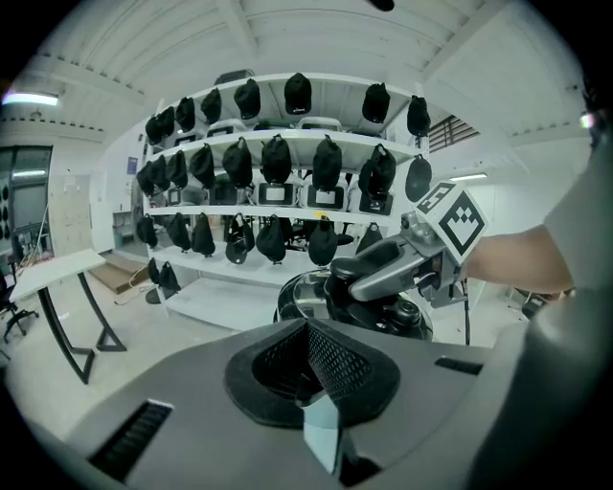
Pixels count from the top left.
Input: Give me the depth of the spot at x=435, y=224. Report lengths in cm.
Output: roughly 12.3 centimeters
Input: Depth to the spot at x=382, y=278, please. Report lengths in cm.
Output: roughly 15.4 centimeters
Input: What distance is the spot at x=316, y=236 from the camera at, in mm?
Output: roughly 698 millimeters
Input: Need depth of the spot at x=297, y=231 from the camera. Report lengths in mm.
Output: roughly 2121 millimeters
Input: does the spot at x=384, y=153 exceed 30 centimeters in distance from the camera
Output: yes
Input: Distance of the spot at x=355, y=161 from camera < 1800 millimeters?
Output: yes
